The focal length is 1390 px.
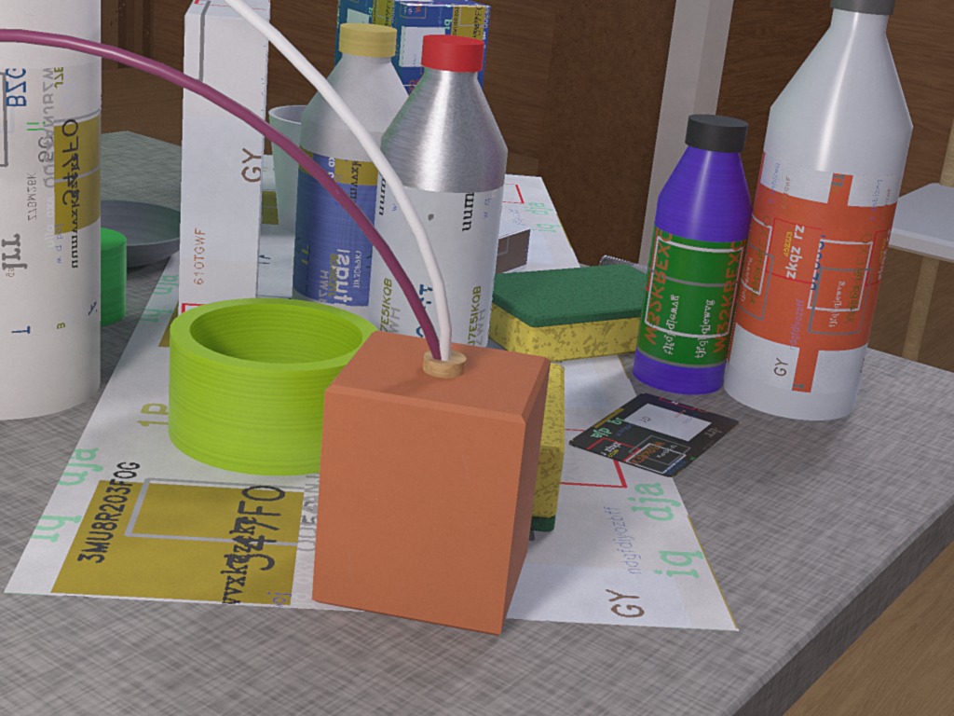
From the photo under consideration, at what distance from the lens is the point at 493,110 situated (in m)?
4.474

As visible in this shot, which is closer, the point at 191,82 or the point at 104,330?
the point at 191,82

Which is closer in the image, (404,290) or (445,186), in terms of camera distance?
(404,290)

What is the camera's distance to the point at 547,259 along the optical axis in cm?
93.3

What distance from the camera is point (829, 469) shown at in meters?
0.652

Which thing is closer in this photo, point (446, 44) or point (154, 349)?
point (446, 44)

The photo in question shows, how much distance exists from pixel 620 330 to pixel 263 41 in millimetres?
255

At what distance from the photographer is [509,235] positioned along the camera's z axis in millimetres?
879

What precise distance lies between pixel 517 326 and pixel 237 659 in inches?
12.74

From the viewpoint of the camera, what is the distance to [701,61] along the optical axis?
2720 mm

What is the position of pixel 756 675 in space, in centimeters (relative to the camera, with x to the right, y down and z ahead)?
(9.7, 11.0, 48.1)

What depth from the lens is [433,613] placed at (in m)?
0.487

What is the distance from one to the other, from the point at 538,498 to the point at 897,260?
332.2 cm

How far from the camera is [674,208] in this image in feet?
2.290

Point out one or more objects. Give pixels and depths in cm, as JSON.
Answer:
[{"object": "bottle", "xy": [696, 262], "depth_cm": 70.0}]

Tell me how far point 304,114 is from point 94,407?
0.205 meters

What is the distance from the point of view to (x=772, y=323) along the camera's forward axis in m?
0.697

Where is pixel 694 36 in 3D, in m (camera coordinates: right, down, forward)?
(0.425, -0.628, 2.715)
